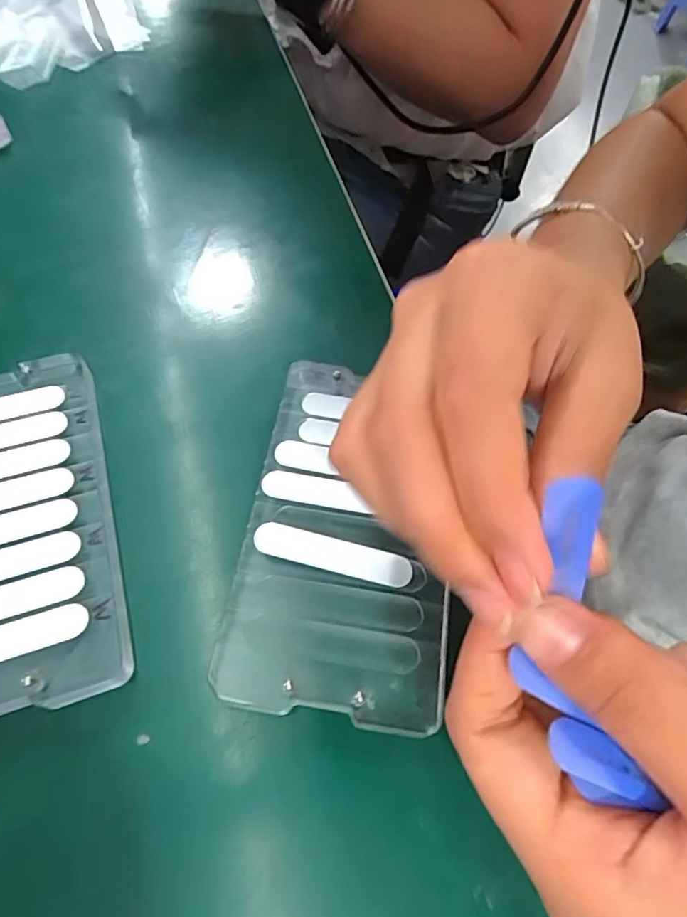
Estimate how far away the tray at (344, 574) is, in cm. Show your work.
Edges: (328, 364), (328, 712)
True span: about 12.1 cm
Span in the image = 712 - 364 = 348 px
Focal length: about 550 px
Depth = focal length * true span / span in the image = 550 * 12.1 / 348 = 19.1 cm
